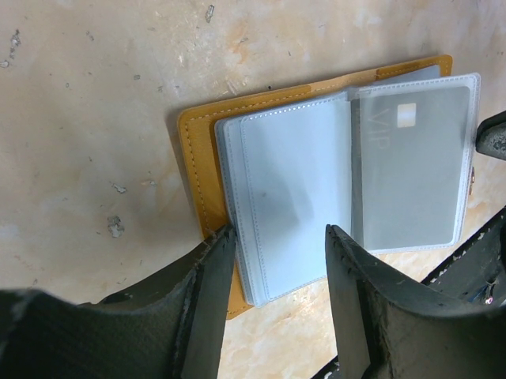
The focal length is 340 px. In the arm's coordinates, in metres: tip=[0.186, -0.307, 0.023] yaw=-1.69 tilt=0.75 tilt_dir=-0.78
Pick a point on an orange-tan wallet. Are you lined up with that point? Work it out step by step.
Orange-tan wallet: at (198, 118)
Going straight down, the gripper lands at: (269, 227)
Gap right in the image ≈ -0.029 m
Gap up in the image ≈ 0.050 m
Image right, in the arm's axes = (cos(yaw), sin(yaw)) = (cos(-1.69), sin(-1.69)) = (-0.119, -0.993)
Image up, in the arm's axes = (-sin(yaw), cos(yaw)) = (0.993, -0.119)
Move = gap right · image right + gap up · image up = -0.029 · (-0.119, -0.993) + 0.050 · (0.993, -0.119) = (0.053, 0.023) m
Target = tip + move = (0.186, -0.307) + (0.053, 0.023) = (0.239, -0.284) m
Length of the move = √(0.053² + 0.023²) = 0.058 m
Lined up (within 0.02 m)? 0.058 ≥ 0.02, so no
